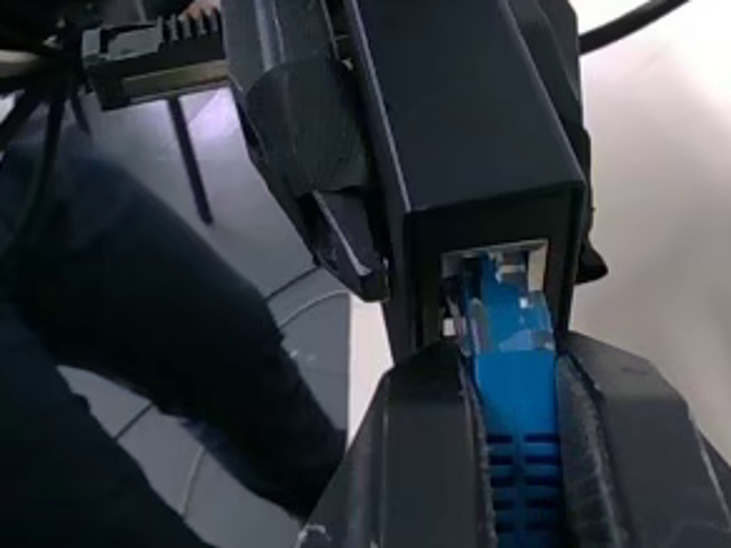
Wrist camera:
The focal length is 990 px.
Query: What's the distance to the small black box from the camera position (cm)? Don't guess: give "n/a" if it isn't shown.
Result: about 10.4 cm
